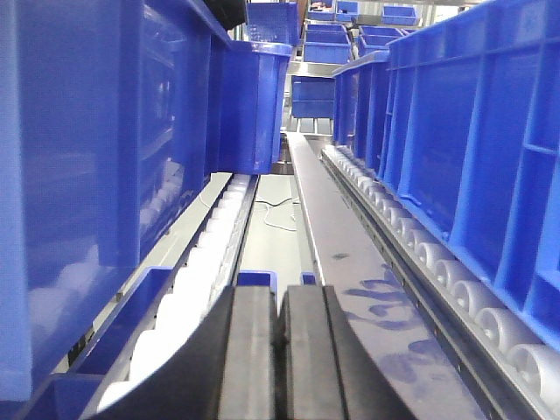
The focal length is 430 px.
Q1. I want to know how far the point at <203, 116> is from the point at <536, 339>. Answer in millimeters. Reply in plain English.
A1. About 339 mm, straight-line.

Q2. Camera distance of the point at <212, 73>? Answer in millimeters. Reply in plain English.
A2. Roughly 499 mm from the viewpoint.

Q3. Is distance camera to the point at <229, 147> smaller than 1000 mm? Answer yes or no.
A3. yes

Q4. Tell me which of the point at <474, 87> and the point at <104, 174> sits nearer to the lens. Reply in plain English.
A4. the point at <104, 174>

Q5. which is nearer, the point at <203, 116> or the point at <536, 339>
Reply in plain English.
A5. Pretty sure it's the point at <536, 339>.

